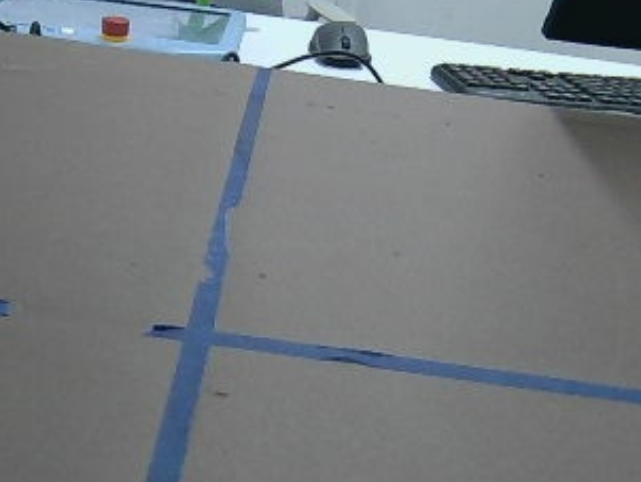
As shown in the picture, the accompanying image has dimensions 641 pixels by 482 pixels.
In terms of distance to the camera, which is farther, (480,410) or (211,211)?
(211,211)

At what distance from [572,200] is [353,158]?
0.124 m

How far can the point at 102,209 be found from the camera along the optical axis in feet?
1.495

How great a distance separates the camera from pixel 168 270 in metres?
0.409

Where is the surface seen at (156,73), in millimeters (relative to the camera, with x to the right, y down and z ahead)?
(-112, -114, 677)

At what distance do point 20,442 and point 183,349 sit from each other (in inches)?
3.17

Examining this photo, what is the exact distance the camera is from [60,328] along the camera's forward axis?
35.3cm

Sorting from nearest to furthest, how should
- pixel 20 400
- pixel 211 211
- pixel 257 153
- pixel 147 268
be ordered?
pixel 20 400, pixel 147 268, pixel 211 211, pixel 257 153

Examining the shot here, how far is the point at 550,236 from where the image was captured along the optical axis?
51.2 centimetres

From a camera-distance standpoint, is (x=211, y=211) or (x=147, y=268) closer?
(x=147, y=268)

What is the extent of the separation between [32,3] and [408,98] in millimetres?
616

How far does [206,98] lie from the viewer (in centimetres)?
64.3

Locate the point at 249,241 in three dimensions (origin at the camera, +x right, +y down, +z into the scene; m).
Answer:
(-0.033, 0.000, 0.449)

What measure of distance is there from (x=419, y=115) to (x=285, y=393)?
1.233 feet

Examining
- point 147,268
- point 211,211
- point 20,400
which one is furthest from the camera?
point 211,211

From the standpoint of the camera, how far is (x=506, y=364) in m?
0.382

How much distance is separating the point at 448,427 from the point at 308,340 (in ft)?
0.219

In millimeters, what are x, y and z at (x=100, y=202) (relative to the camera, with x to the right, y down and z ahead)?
(-104, -18, 463)

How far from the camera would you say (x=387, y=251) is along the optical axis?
1.519 feet

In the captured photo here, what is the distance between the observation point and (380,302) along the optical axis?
0.413 m

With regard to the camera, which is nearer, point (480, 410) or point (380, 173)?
point (480, 410)

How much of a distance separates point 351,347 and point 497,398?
57 mm

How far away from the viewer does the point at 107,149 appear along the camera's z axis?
530 mm
